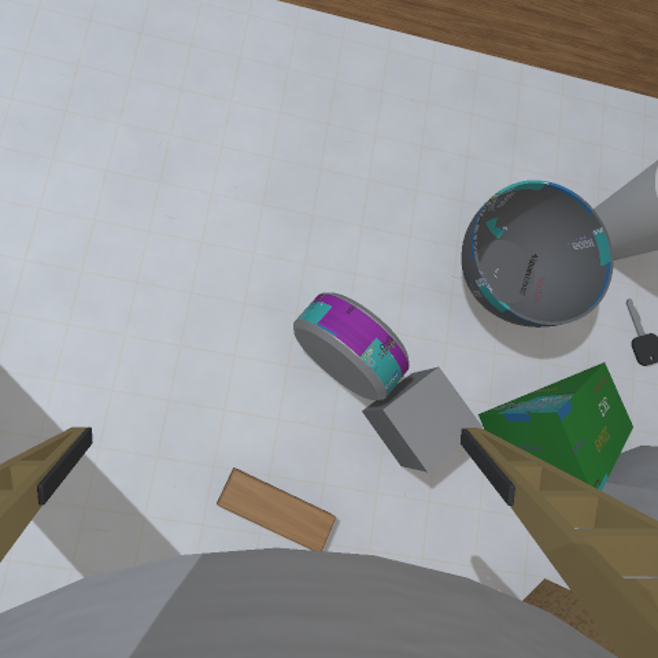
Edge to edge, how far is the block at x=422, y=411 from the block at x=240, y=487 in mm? 66
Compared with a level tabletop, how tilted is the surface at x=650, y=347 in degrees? 0
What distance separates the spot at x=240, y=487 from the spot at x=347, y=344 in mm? 133
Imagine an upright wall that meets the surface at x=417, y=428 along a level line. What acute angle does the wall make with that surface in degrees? 90
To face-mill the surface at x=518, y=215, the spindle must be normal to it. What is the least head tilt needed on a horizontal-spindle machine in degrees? 33
